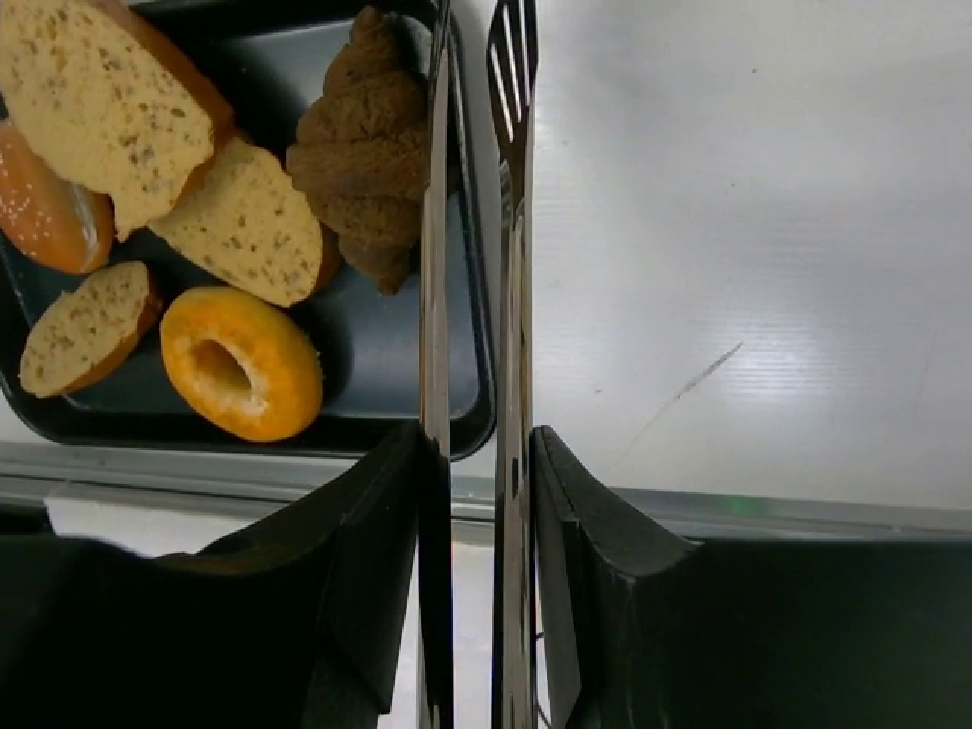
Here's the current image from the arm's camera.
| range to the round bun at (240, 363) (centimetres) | 32.1 |
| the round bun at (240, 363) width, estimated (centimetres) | 9.7 |
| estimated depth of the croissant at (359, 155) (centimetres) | 25.0 |
